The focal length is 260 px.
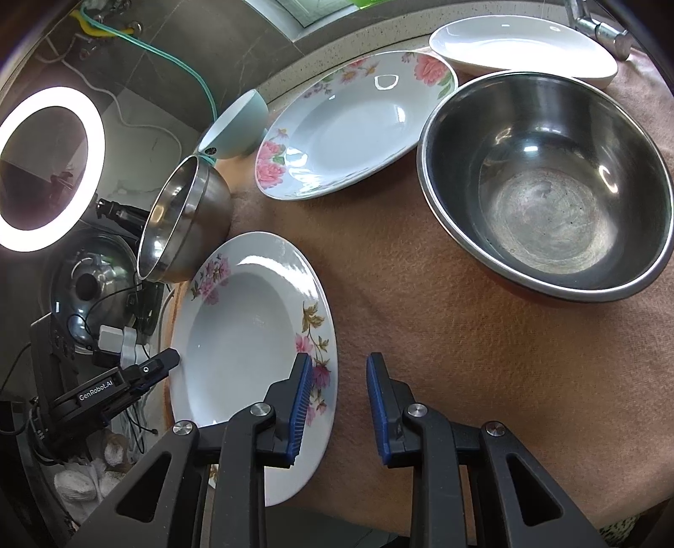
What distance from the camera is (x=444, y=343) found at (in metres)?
0.12

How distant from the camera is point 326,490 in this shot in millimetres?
126

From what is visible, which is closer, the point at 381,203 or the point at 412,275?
the point at 412,275

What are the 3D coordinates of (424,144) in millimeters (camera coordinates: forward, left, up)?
(88, -34, 60)

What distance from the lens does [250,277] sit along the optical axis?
7.20 inches

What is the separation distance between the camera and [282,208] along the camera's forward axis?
210 millimetres

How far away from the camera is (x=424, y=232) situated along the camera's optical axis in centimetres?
13.7

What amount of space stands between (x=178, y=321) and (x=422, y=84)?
0.30 metres

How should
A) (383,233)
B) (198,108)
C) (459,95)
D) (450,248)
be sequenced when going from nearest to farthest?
(459,95) → (450,248) → (383,233) → (198,108)

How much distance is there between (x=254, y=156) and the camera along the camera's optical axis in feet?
0.93

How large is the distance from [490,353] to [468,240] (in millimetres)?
61

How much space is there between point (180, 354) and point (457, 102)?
28.7 centimetres

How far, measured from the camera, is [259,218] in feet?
0.74

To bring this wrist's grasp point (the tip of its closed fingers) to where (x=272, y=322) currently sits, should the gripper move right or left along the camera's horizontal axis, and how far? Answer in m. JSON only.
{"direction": "left", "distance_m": 0.046}

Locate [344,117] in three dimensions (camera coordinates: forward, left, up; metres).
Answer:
(0.203, -0.006, 0.164)

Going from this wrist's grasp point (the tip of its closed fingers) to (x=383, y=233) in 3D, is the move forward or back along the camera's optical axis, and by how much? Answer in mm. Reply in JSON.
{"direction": "forward", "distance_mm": 22}

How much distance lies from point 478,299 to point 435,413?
63mm

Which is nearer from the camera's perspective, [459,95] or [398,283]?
[459,95]

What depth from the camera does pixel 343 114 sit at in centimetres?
20.3

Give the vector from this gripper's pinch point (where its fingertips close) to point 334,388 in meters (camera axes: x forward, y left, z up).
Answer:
(-0.016, 0.003, -0.007)

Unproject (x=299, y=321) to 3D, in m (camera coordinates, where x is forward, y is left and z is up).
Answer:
(0.140, 0.021, -0.015)

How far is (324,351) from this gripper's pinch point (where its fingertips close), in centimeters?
1.4

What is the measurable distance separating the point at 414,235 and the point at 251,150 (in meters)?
0.27

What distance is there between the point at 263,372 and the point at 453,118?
188 millimetres

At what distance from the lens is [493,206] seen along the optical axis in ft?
0.33

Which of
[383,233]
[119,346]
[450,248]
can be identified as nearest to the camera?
[450,248]

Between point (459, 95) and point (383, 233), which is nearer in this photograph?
point (459, 95)
